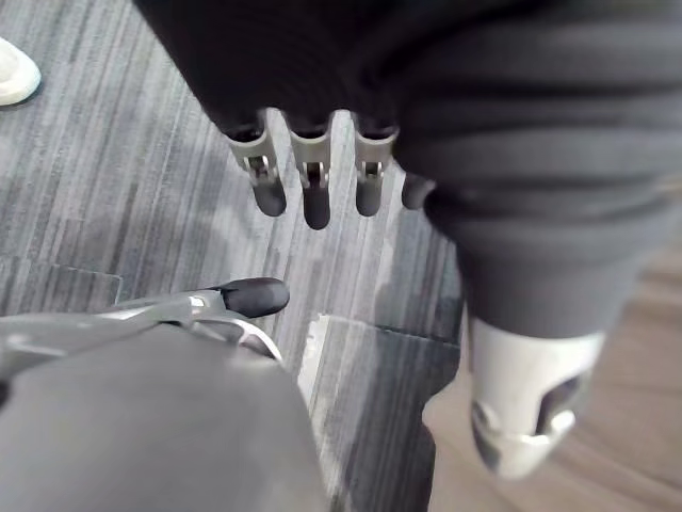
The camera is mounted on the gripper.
**Question:** How much distance separates the camera from the spot at (256, 118)?
**Answer:** roughly 0.102 metres

**Question:** Find the distance between the spot at (528, 317) and the camera.
**Answer:** roughly 0.062 metres

**Question:** From where the camera stands, is the spot at (409, 444) or the spot at (156, 144) closer?
**Answer:** the spot at (156, 144)

**Question:** Can you see whether the spot at (400, 422) or the spot at (541, 33) is farther from the camera?
**Answer:** the spot at (400, 422)

**Question:** How far is it from the spot at (541, 293) over to the spot at (528, 317)?
**Answer:** roughly 0.006 metres

**Question:** What's the distance from my viewpoint to the spot at (541, 293)?
**Answer:** roughly 0.059 metres

